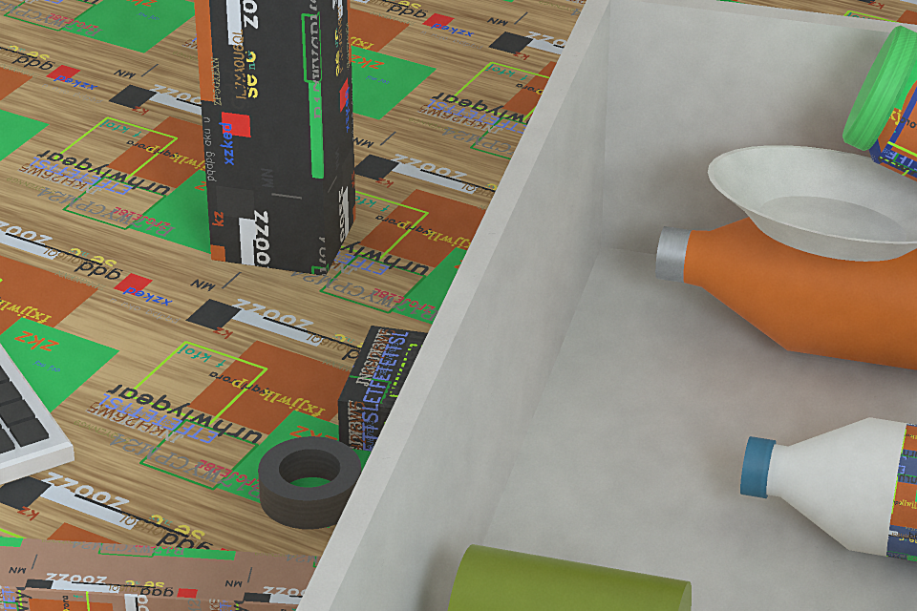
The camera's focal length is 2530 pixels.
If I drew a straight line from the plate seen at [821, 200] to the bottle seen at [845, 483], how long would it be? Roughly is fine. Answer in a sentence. As the crow flies, the plate seen at [821, 200] to the bottle seen at [845, 483] is 0.2 m.
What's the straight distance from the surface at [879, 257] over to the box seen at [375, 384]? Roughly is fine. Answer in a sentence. The vector from the surface at [879, 257] to the box seen at [375, 384] has a length of 0.3 m.
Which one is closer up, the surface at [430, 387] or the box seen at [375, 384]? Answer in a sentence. Looking at the surface at [430, 387] and the box seen at [375, 384], what sits nearer the lens is the surface at [430, 387].
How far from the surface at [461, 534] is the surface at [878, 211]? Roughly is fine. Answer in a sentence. The 3D distance between the surface at [878, 211] and the surface at [461, 534] comes to 0.3 m.
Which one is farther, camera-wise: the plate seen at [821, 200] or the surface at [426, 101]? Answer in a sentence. Of the pair the plate seen at [821, 200] and the surface at [426, 101], the one farther out is the surface at [426, 101].
